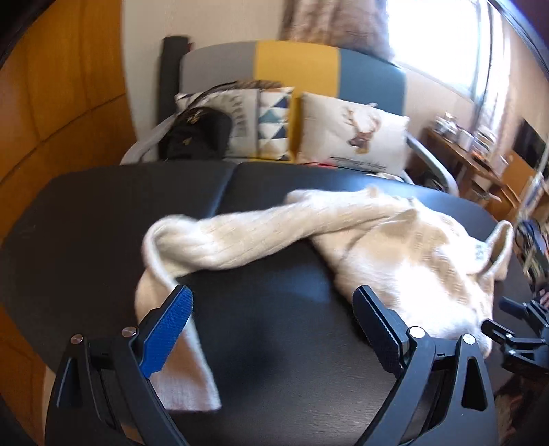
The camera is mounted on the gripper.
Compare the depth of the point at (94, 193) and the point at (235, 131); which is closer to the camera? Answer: point at (94, 193)
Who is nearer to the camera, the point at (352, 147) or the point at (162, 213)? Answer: point at (162, 213)
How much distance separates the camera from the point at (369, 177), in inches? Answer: 18.5
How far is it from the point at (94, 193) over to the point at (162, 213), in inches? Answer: 11.0
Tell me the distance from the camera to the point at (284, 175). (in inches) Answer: 17.9
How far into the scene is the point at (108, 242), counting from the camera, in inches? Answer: 11.9
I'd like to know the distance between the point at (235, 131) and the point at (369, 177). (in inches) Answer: 22.3
